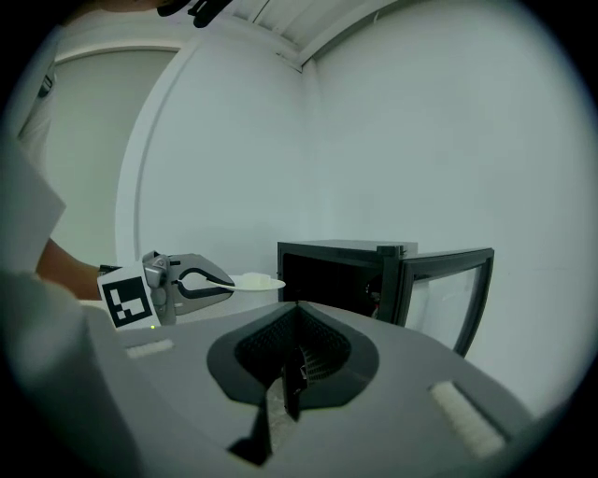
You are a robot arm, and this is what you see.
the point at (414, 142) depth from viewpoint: 0.45 metres
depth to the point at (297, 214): 0.86 metres
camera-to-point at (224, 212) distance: 0.61 metres
